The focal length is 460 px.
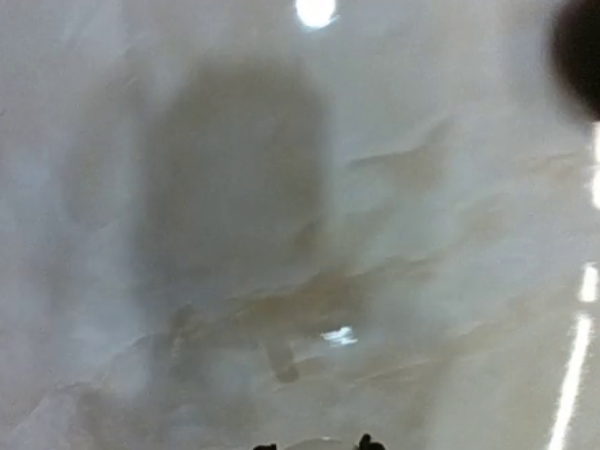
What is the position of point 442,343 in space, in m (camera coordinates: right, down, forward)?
(0.040, 0.033, 0.123)

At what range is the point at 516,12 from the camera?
97 mm

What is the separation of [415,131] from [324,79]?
0.025 m

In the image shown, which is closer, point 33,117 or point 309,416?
point 33,117

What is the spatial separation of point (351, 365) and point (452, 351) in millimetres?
29

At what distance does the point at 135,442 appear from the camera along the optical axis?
0.130 m

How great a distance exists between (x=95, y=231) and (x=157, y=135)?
0.030m

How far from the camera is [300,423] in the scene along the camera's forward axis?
13.0cm

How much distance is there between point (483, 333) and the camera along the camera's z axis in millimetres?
123

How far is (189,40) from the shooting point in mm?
97

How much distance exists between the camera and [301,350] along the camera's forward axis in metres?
0.122

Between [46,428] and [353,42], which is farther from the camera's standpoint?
[46,428]

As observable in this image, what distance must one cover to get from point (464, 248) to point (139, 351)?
9.2 centimetres

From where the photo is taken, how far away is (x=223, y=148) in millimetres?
105

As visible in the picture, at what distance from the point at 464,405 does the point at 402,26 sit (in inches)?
4.37

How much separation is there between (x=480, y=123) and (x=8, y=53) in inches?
4.67

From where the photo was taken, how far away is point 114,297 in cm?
11.5

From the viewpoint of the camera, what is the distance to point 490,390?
0.426 ft

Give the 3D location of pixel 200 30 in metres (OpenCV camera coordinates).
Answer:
(-0.023, -0.044, 0.097)

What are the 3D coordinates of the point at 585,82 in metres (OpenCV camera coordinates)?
(0.070, -0.035, 0.095)

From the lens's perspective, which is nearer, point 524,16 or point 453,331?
point 524,16
